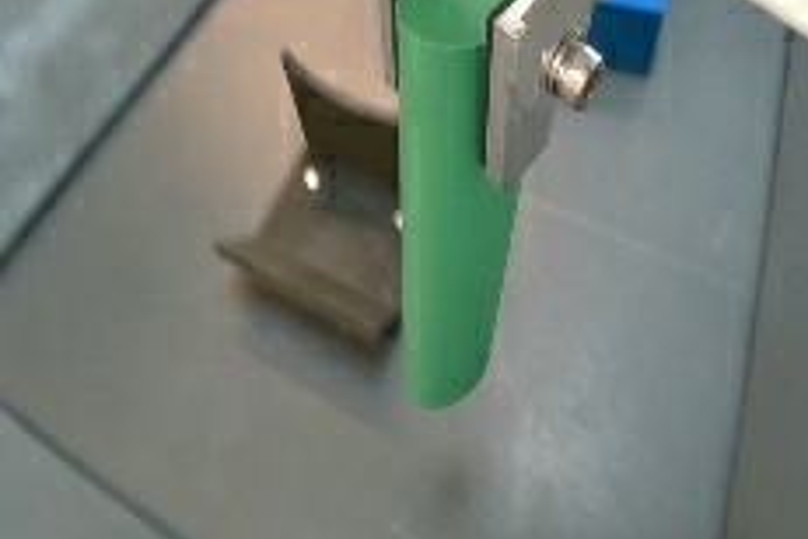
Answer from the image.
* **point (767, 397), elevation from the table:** 1.9 cm.
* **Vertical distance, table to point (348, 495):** 0.0 cm.
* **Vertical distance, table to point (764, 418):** 1.8 cm.
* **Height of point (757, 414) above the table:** 1.6 cm.
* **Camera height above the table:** 32.8 cm.
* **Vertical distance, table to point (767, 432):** 2.1 cm.
